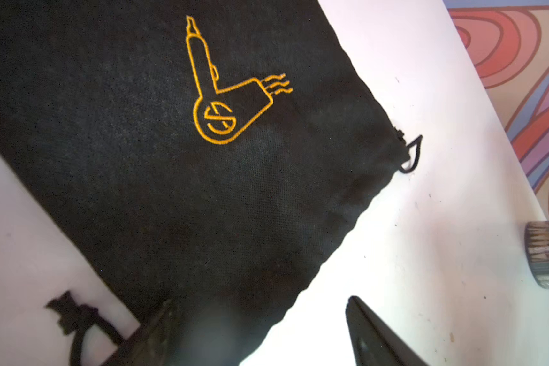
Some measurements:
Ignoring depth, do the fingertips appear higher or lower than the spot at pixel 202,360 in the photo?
higher
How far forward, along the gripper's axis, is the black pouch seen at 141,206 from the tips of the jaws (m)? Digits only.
0.016
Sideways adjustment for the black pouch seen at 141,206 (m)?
0.052 left
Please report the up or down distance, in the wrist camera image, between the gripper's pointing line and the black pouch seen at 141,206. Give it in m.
0.040 up
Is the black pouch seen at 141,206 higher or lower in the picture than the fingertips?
higher
